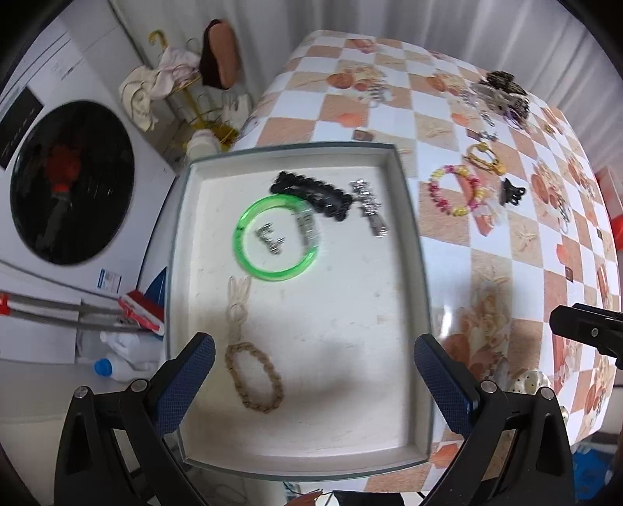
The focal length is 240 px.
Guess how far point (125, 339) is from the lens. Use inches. 21.4
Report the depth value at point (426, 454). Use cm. 13.4
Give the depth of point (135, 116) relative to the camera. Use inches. 19.8
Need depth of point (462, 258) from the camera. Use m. 0.207
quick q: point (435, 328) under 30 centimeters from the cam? Yes
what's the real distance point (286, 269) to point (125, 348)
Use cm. 69.7
